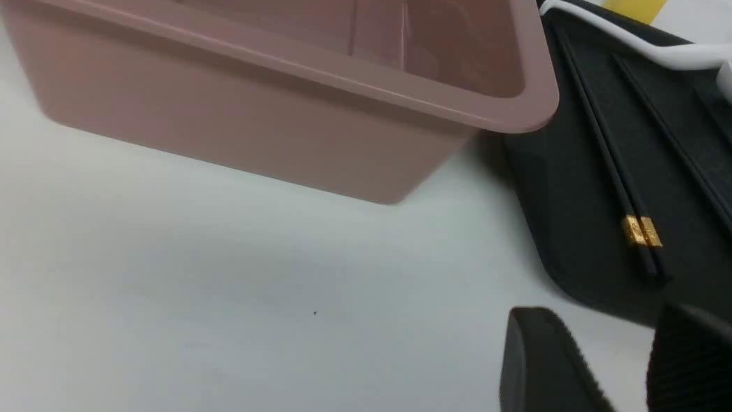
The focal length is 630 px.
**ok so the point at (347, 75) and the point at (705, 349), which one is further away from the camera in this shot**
The point at (347, 75), by depth.

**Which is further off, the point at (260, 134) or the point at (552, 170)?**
The point at (552, 170), I'd say.

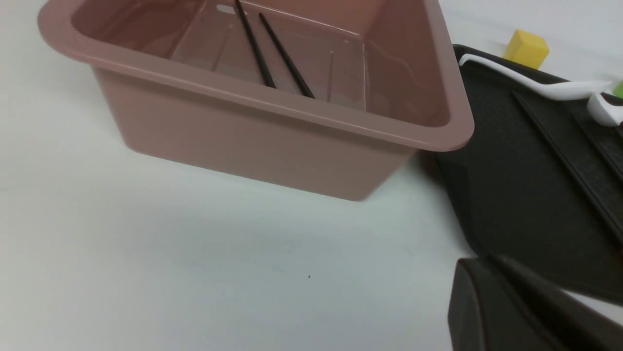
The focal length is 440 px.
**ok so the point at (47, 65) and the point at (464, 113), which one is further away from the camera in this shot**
The point at (47, 65), by depth.

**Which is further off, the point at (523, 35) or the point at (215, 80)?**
The point at (523, 35), I'd say.

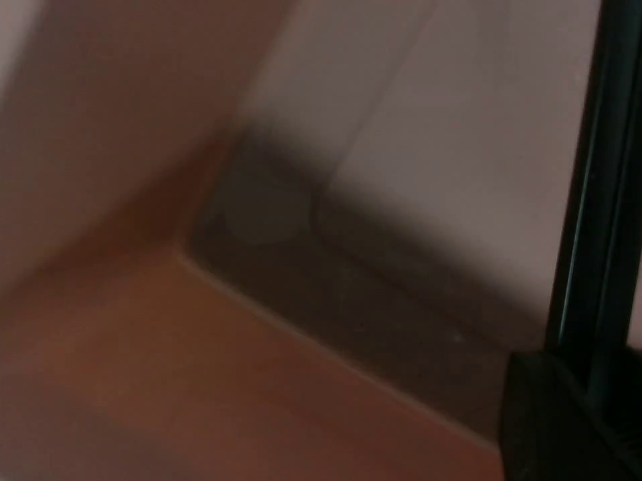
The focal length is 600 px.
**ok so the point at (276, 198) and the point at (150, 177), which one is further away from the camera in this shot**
The point at (276, 198), by depth.

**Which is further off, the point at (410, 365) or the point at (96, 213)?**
The point at (410, 365), I'd say.

